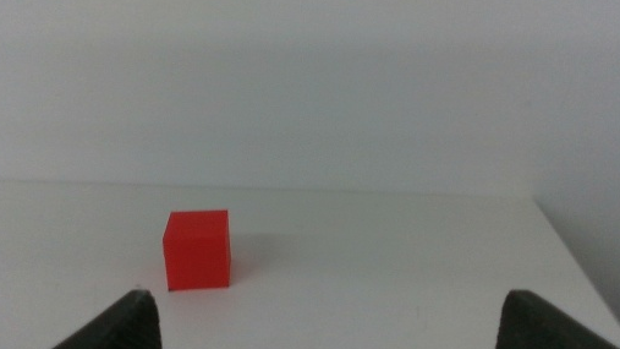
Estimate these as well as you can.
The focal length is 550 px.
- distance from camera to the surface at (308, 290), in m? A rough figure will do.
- 0.47 m.
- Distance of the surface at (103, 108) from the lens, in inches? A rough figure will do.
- 24 in.
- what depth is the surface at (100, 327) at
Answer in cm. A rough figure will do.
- 10 cm.
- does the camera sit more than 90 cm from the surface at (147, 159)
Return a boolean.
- False
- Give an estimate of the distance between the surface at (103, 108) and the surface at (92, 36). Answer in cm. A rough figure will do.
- 8 cm.
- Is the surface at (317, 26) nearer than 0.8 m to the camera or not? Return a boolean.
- True
